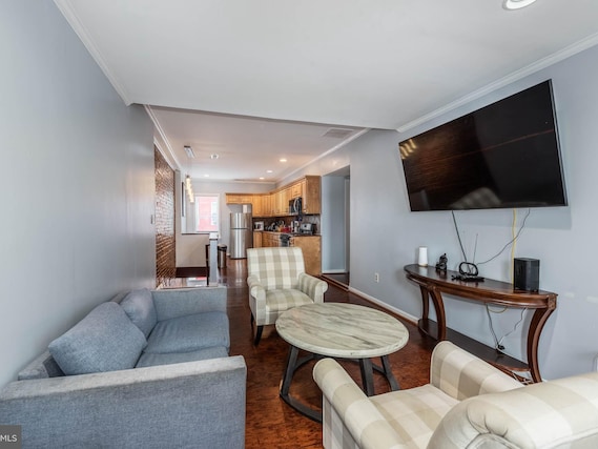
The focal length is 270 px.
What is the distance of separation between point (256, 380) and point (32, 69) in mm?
2300

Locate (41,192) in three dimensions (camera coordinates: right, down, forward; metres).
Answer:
(-1.23, -0.15, 1.22)

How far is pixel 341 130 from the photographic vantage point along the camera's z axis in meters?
4.12

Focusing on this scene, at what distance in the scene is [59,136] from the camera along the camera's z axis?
1364mm

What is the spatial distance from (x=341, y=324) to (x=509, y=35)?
2.13m

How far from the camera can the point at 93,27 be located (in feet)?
5.08

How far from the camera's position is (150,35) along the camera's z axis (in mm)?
1624

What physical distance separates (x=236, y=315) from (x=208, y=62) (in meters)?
2.84

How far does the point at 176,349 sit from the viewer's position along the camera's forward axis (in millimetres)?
1662

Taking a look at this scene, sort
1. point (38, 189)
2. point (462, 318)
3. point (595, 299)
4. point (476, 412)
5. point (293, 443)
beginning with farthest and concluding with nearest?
1. point (462, 318)
2. point (595, 299)
3. point (293, 443)
4. point (38, 189)
5. point (476, 412)

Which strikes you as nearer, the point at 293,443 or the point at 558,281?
the point at 293,443

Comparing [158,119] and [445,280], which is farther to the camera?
[158,119]

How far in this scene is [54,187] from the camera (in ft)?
4.31

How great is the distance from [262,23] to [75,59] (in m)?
1.14

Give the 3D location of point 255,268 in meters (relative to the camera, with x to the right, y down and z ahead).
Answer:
(-0.51, 0.51, 3.09)

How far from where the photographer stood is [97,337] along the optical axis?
118 cm

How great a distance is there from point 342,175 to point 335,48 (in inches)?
157

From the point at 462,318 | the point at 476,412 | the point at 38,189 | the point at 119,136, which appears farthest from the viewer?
the point at 462,318

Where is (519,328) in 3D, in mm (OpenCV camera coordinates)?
(1761, 835, 2273)

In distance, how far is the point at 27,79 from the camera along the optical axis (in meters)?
1.13

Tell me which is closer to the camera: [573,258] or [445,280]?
[573,258]

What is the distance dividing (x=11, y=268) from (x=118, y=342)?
0.56 m

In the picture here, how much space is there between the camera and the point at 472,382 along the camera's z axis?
1153mm
